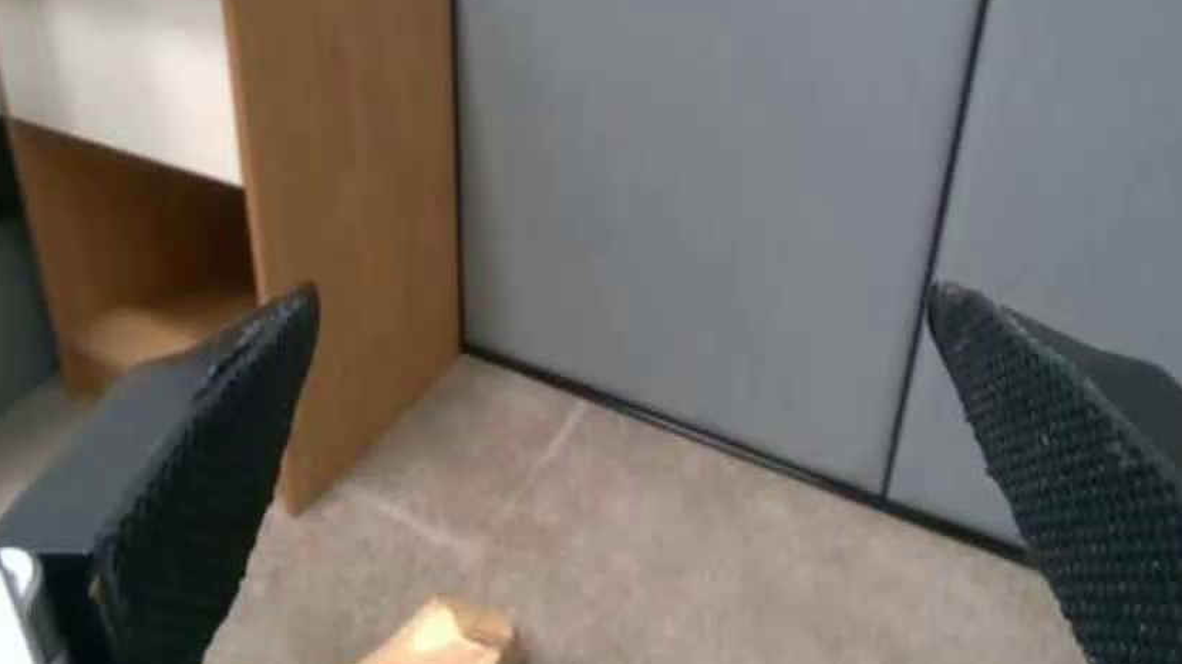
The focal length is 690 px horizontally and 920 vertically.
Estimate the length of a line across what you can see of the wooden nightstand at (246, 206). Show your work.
Physical size ≈ 49.2 cm
Opposite edges: (28, 212), (454, 201)
Size in pixels = √((454 − 28)² + (212 − 201)²) = 426 px
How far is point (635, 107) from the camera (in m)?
0.773
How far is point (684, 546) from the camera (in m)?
0.728
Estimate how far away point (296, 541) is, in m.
0.714
